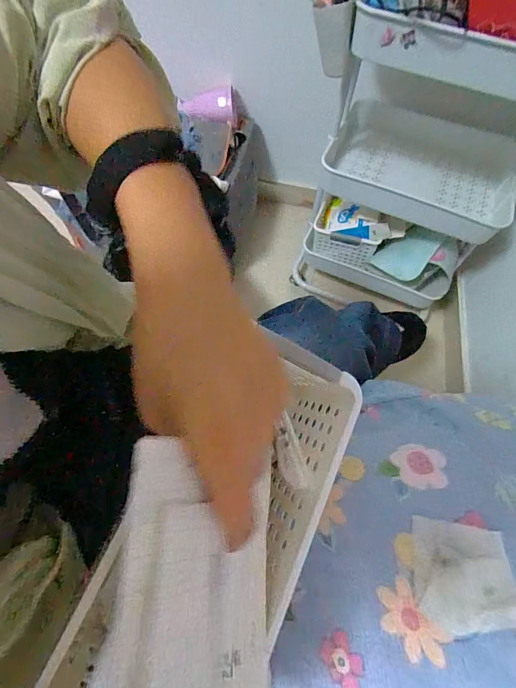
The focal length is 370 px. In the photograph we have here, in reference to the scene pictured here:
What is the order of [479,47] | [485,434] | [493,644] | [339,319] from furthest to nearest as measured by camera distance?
[339,319] → [479,47] → [485,434] → [493,644]

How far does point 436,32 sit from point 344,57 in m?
0.145

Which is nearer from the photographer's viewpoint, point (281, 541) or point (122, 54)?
point (122, 54)

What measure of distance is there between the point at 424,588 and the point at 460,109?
0.972m

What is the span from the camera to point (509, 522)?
302 millimetres

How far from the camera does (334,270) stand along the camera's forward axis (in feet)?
3.449

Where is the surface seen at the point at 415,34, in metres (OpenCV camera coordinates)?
(0.237, -0.464, 0.469)

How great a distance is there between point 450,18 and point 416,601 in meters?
0.703

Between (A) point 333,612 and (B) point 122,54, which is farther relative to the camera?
(A) point 333,612

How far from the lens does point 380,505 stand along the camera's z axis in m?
0.326

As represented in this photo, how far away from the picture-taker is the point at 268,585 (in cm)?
30.1

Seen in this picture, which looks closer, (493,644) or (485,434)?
(493,644)

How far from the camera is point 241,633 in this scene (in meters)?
0.275

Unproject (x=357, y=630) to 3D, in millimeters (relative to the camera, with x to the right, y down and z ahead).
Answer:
(73, 198, 302)

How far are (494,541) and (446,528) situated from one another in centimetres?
3.1

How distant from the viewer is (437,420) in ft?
1.215

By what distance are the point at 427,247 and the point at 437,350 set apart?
40.0cm

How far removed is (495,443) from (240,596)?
249 millimetres

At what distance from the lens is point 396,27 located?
468mm

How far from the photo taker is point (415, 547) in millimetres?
308

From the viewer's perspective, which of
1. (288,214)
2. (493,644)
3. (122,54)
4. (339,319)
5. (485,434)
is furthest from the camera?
(288,214)

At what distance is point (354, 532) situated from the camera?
32.5cm

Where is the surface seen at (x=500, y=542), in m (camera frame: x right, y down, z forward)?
(0.178, 0.137, 0.294)
